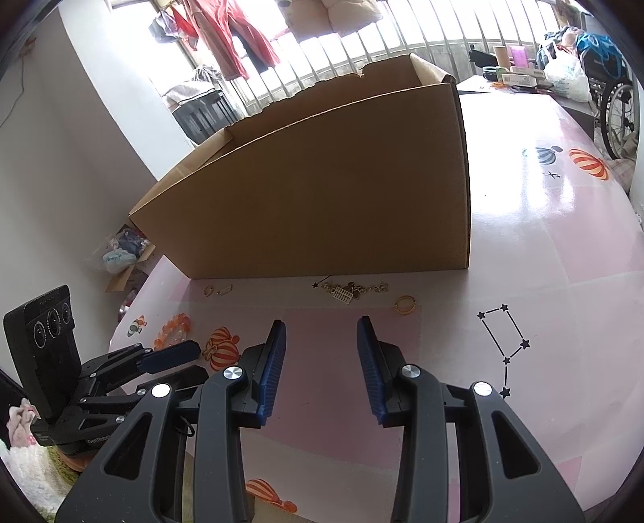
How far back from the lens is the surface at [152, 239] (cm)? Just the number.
22.3

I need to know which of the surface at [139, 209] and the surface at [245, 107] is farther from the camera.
surface at [245, 107]

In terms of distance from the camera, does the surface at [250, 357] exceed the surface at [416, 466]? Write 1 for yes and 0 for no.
1

